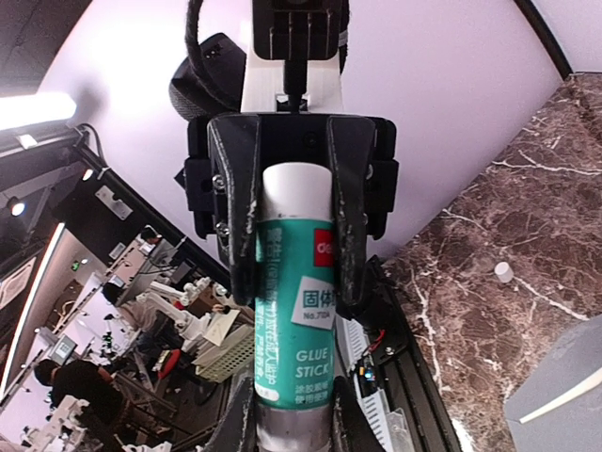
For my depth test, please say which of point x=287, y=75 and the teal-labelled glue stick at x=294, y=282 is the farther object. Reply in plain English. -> It's point x=287, y=75.
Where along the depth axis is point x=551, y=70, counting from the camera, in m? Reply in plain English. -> Maybe 0.573 m.
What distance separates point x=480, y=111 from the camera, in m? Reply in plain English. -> Maybe 0.623 m.
